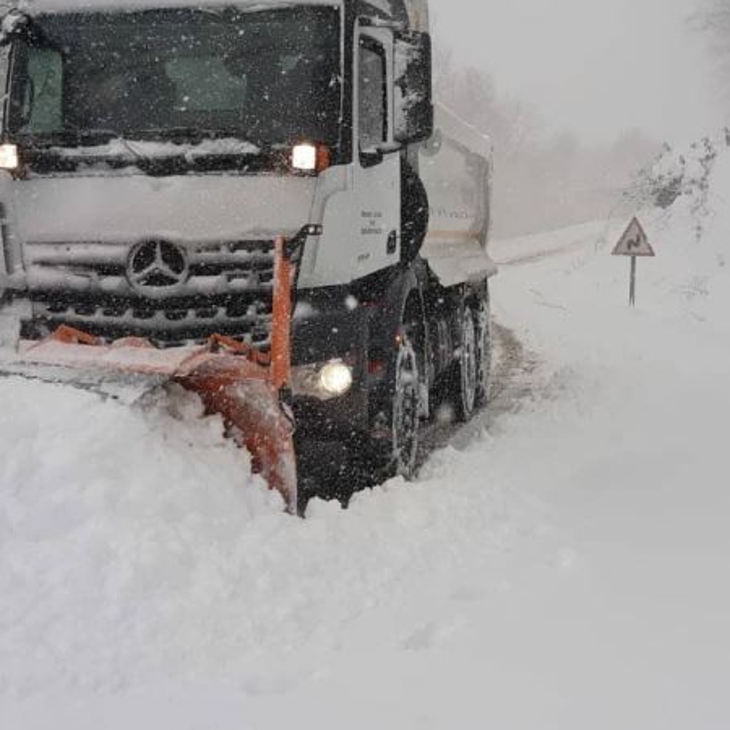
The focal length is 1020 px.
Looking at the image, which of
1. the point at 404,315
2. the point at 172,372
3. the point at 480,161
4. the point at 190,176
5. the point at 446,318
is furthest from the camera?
the point at 480,161

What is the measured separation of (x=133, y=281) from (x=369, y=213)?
145 centimetres

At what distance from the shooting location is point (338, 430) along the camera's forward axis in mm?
5709

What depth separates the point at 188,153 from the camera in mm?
5557

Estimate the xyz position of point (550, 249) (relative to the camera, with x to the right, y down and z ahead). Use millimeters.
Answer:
(6178, -3849, 33626)

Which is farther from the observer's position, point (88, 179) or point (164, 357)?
point (88, 179)

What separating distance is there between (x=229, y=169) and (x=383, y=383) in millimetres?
1507

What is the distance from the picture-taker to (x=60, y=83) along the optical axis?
19.5 ft

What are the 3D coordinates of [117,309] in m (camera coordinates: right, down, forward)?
(-1.32, -0.30, 5.53)

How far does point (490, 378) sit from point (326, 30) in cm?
567

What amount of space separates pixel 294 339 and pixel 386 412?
3.05 ft

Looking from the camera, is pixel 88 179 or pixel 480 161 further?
pixel 480 161

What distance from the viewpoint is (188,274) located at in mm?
5423

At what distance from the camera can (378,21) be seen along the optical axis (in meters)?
6.11

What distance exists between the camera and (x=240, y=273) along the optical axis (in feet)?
17.7

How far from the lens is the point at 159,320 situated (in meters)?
5.44

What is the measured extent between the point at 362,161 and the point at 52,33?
1995 millimetres

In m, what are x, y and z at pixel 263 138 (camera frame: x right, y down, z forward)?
(-0.56, -1.25, 5.61)

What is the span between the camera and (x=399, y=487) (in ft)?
18.8

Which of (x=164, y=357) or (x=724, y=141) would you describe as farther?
(x=724, y=141)

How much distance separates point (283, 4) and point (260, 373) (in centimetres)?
234

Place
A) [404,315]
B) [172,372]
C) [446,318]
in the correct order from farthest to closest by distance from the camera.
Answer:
1. [446,318]
2. [404,315]
3. [172,372]

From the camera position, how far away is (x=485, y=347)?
996 cm
